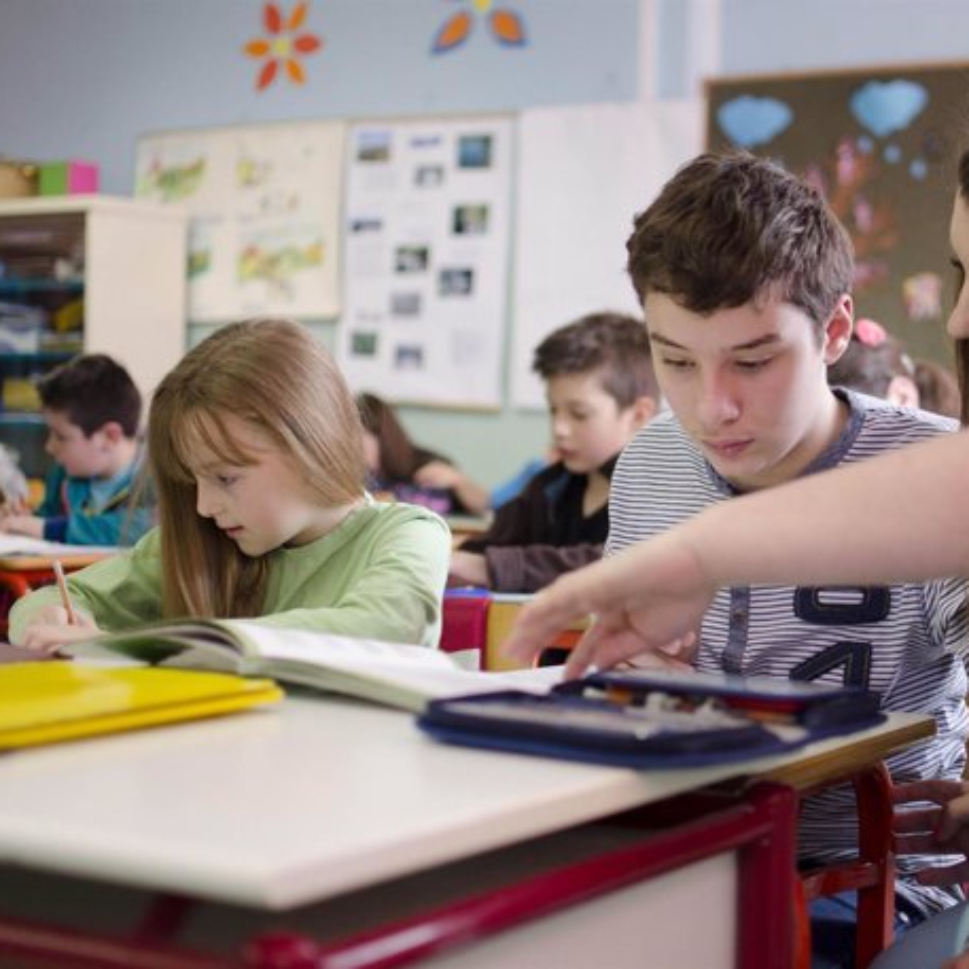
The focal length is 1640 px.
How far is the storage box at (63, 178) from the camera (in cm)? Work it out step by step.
Endpoints: (36, 178), (99, 177)
Real size ≈ 24.5 cm
Apparent size = sqrt((99 - 36)^2 + (178 - 177)^2) = 63 px
Distance = focal length * real size / apparent size = 1640 * 24.5 / 63 = 637.8 cm
